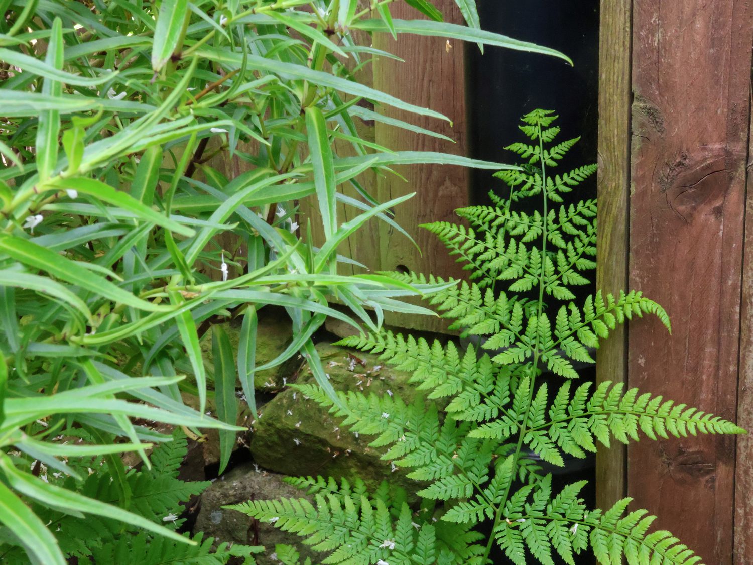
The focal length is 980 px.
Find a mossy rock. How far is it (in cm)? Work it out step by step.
Location: (322, 432)
Edges: (261, 465), (409, 376)
Apparent size = √((409 − 261)² + (465 − 376)²) = 173 px
Actual size ≈ 19.5 cm
Depth = focal length × actual size / apparent size = 980 × 19.5 / 173 = 110.5 cm
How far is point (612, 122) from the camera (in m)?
0.867
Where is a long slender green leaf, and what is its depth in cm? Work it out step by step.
Location: (313, 79)
Edges: (200, 47), (447, 117)
Apparent size = √((447 − 200)² + (117 − 47)²) = 257 px
Actual size ≈ 16.0 cm
Depth = focal length × actual size / apparent size = 980 × 16.0 / 257 = 61.0 cm
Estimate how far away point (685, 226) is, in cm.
85.8
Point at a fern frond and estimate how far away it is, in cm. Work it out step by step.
Location: (622, 417)
Edges: (530, 423), (744, 431)
Apparent size = √((744 − 530)² + (431 − 423)²) = 214 px
Actual size ≈ 18.4 cm
Depth = focal length × actual size / apparent size = 980 × 18.4 / 214 = 84.3 cm
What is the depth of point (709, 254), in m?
0.855
